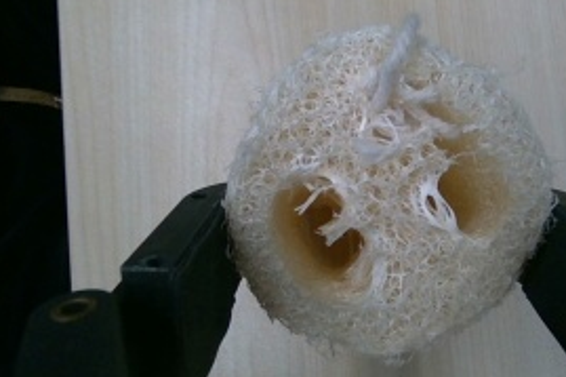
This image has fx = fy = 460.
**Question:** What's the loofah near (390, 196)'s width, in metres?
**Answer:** 0.050 metres.

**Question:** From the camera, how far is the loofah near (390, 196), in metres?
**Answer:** 0.071 metres.

